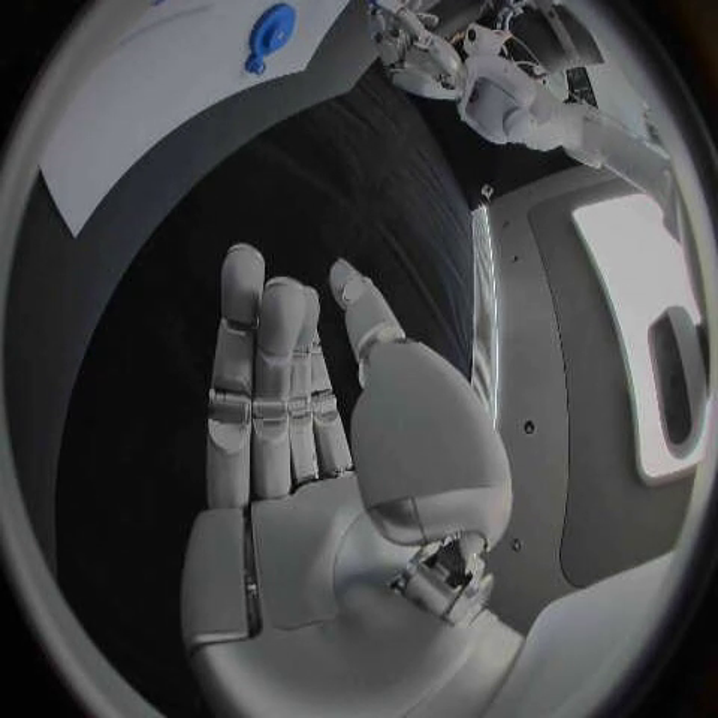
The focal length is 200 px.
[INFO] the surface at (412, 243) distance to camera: 1.137 m
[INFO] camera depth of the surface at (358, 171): 0.906 m
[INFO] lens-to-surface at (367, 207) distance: 0.924 m
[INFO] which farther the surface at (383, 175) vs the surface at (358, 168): the surface at (383, 175)
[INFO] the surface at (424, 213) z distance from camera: 1.293 m
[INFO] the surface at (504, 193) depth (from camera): 1.887 m
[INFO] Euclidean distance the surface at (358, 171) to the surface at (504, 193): 2.386 m
